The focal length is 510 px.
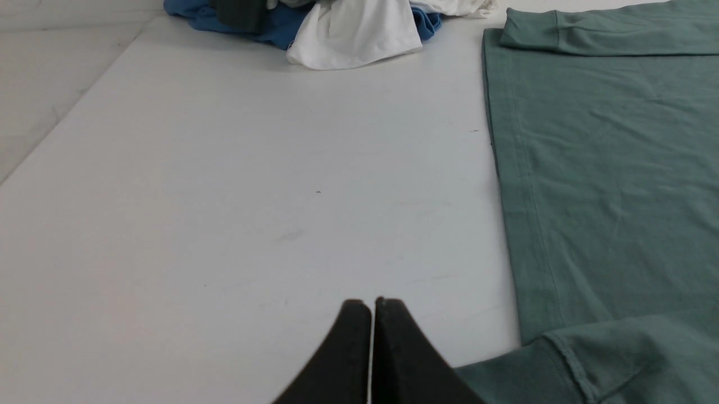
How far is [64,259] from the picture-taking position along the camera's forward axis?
337 millimetres

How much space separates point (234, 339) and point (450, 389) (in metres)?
0.22

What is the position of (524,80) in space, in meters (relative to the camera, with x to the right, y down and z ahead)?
(0.154, -0.121, 0.482)

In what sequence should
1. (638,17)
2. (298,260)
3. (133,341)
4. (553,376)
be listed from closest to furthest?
1. (553,376)
2. (133,341)
3. (298,260)
4. (638,17)

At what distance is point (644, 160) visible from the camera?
37.0 centimetres

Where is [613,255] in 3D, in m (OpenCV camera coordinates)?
(0.147, 0.028, 0.300)

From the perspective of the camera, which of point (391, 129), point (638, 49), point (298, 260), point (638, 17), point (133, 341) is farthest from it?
point (638, 17)

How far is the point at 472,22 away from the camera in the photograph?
0.61 m

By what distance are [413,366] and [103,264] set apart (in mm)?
302

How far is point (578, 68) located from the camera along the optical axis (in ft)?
1.61

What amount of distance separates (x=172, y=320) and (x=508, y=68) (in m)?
0.39

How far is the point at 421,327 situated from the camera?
0.27 metres

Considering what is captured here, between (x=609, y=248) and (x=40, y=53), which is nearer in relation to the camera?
(x=609, y=248)

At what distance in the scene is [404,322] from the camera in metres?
0.10

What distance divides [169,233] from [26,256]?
0.09m

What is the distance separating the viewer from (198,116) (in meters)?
0.48

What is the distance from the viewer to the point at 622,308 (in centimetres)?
27.0

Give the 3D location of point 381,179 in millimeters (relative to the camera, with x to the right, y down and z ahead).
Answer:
(14, -21, 378)

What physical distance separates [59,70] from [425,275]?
52.7 centimetres

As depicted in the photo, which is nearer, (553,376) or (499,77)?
(553,376)

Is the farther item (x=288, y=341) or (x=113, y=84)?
(x=113, y=84)

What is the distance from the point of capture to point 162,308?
0.30 meters

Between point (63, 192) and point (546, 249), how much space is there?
35.8cm
